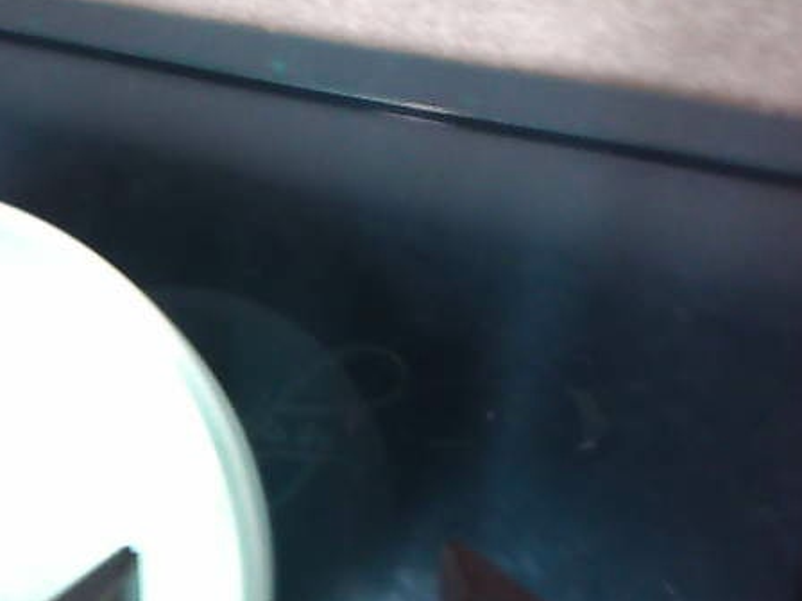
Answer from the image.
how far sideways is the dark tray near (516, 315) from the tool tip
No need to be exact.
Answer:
42 mm right, more or less.
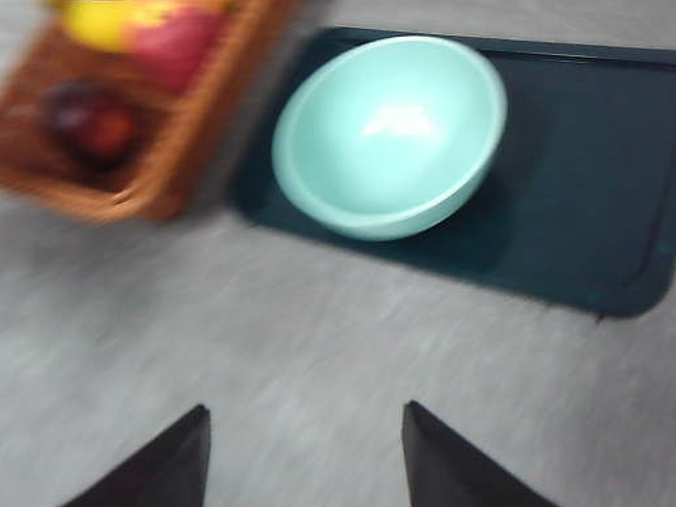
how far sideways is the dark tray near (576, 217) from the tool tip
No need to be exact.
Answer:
147 mm right, more or less.
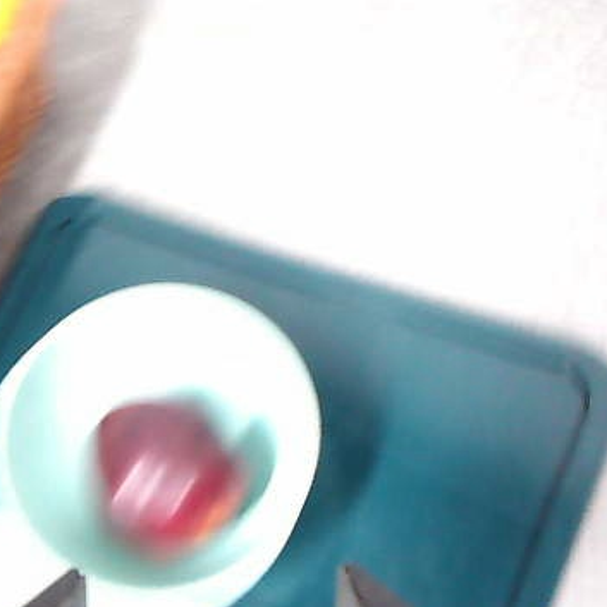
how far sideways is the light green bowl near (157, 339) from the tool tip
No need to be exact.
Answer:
21 mm left, more or less.
